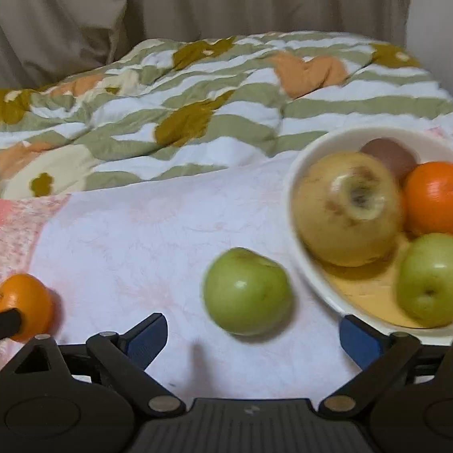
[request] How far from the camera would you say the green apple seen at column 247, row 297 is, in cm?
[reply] 16.1 centimeters
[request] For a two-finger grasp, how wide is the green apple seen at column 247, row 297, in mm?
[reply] 54 millimeters
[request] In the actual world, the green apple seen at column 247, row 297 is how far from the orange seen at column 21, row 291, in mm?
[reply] 179 millimeters
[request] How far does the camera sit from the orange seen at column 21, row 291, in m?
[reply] 0.180 meters
